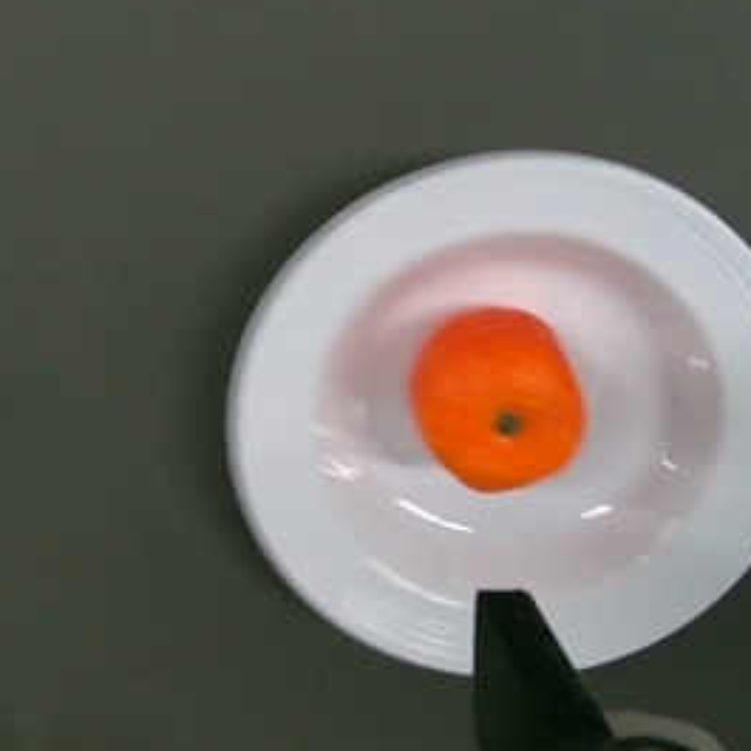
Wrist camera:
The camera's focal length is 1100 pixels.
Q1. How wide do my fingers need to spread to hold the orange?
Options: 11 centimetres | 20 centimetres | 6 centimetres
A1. 6 centimetres

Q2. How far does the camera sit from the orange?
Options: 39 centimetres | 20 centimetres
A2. 39 centimetres

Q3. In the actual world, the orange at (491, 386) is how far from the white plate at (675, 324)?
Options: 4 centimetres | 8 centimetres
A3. 8 centimetres

